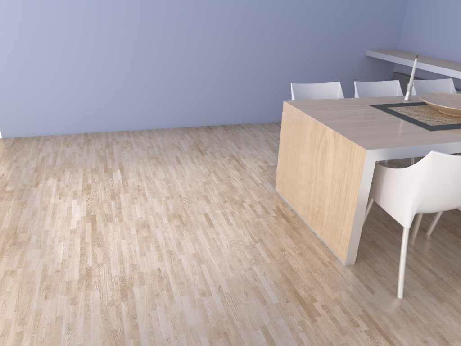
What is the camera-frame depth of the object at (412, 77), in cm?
298.0
